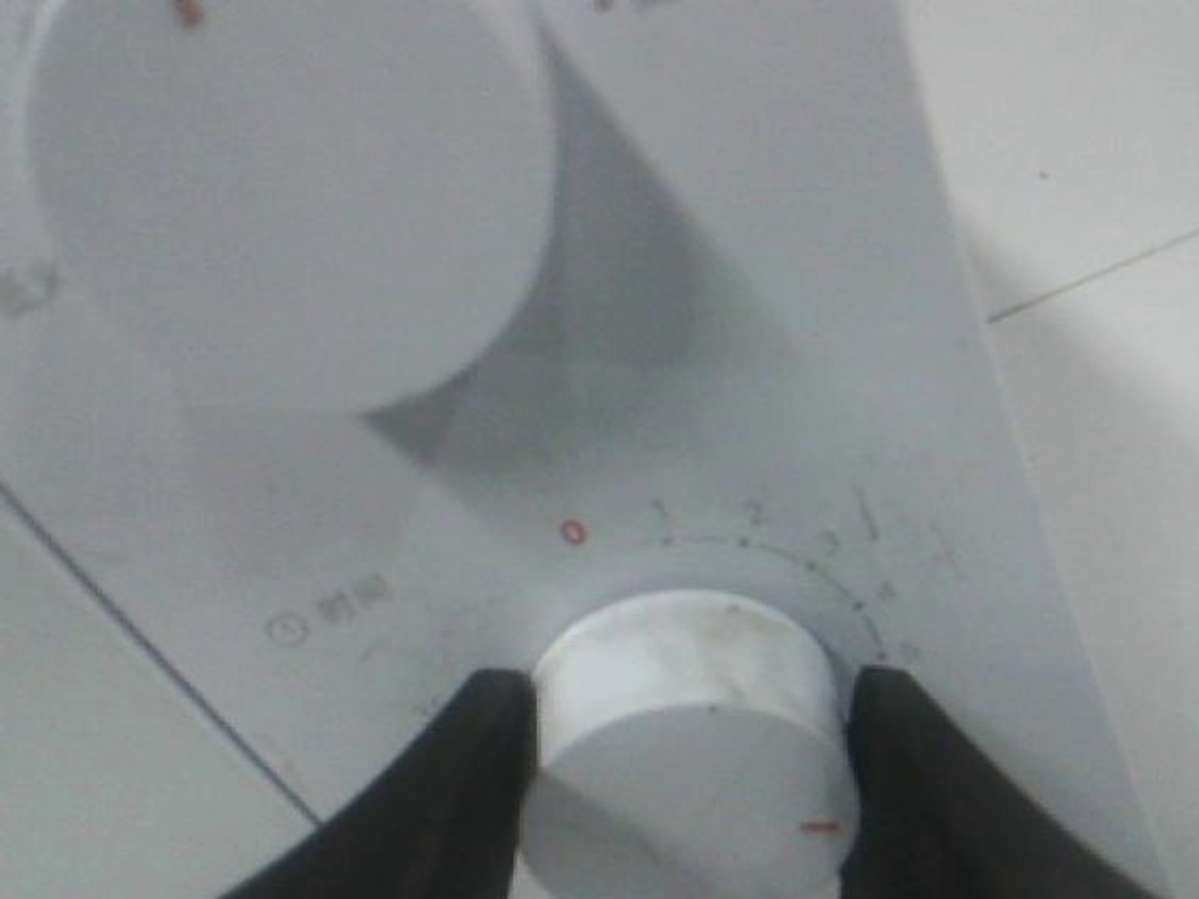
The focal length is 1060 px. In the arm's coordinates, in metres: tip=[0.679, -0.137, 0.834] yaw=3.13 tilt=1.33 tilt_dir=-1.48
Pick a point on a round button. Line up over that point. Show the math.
Round button: pixel (294, 192)
Where the gripper would land: (684, 748)
Error right in the image ≈ 0.000 m
Error up in the image ≈ -0.007 m, ignoring height (the point only appears above the landing spot because of the viewpoint)
Image right, in the arm's axes = (cos(yaw), sin(yaw)) = (cos(3.13), sin(3.13)) = (-1.000, 0.012)
Image up, in the arm's axes = (-sin(yaw), cos(yaw)) = (-0.012, -1.000)
Move = error right · image right + error up · image up = 0.000 · (-1.000, 0.012) + (-0.007) · (-0.012, -1.000) = (0.000, 0.007) m
Goal = tip + move = (0.679, -0.137) + (0.000, 0.007) = (0.679, -0.130) m
Length of the move = √(0.000² + 0.007²) = 0.007 m
Lined up before moving (within 0.02 m)? 0.007 < 0.02, so yes
